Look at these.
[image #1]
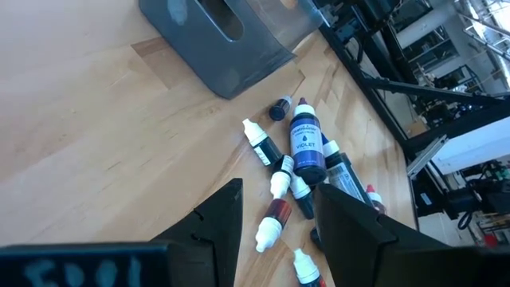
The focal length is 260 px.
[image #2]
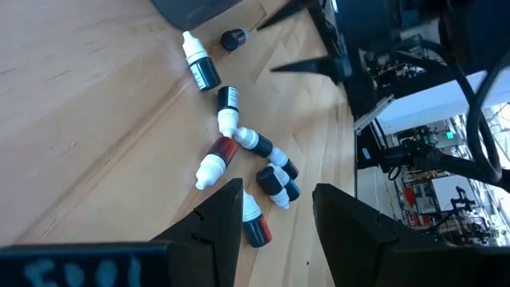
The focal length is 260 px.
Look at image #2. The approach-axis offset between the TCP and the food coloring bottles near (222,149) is 8.2 cm.
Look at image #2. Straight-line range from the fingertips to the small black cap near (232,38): 19.0 cm.
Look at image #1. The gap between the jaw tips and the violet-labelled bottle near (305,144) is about 15.9 cm.
